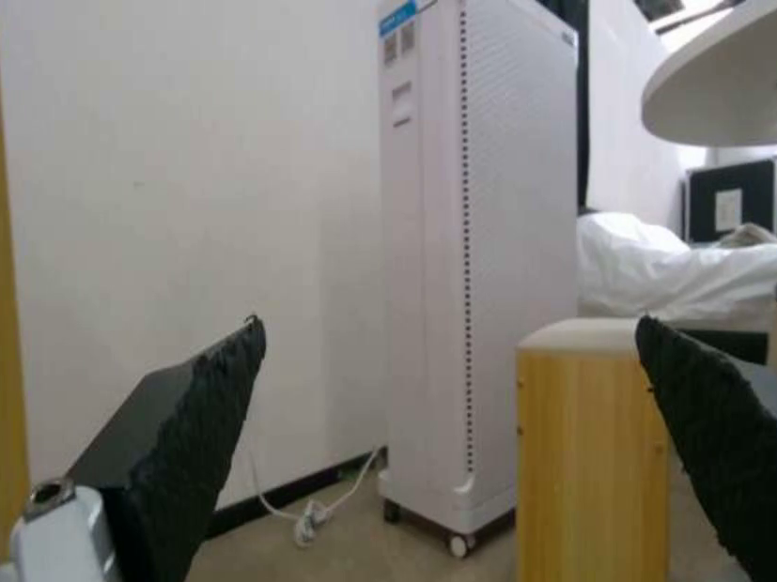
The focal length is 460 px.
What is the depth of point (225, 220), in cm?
115.7
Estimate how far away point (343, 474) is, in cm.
143.9
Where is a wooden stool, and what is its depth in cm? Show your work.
Position in the image: (592, 514)
Endpoints: (519, 477), (667, 477)
Span in pixels = 667 - 519 = 148 px
True span ~ 21.8 cm
Depth = focal length * true span / span in pixels = 460 * 21.8 / 148 = 67.8 cm
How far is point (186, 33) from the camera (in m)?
1.085
